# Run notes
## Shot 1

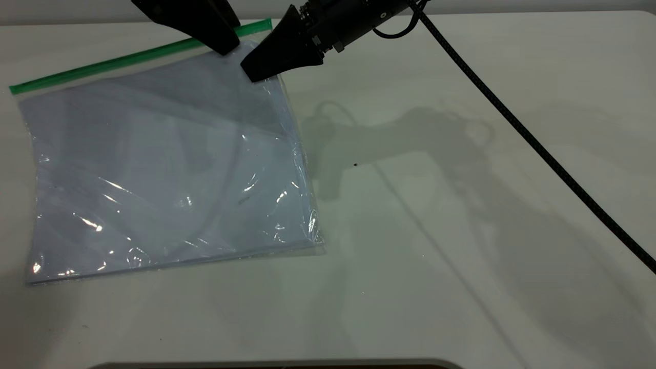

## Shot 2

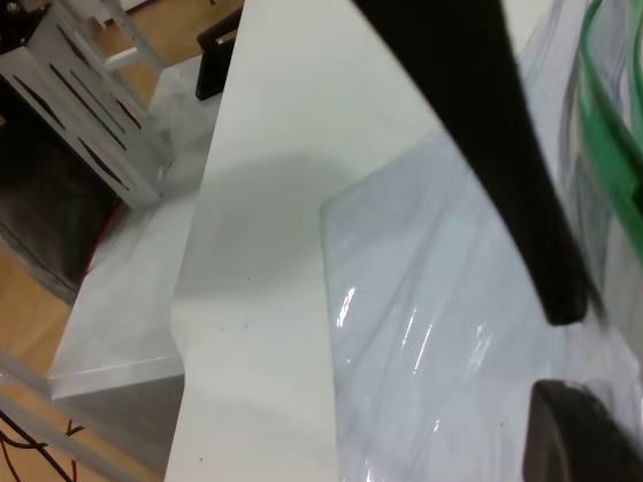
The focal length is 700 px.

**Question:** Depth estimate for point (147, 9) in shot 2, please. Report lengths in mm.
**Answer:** 2899 millimeters

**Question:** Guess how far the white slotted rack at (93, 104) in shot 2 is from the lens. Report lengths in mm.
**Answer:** 1089 millimeters

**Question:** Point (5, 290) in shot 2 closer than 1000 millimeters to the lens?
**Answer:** no

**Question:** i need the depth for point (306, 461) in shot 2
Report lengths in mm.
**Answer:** 327 millimeters

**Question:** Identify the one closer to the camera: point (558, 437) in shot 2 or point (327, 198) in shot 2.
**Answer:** point (558, 437) in shot 2

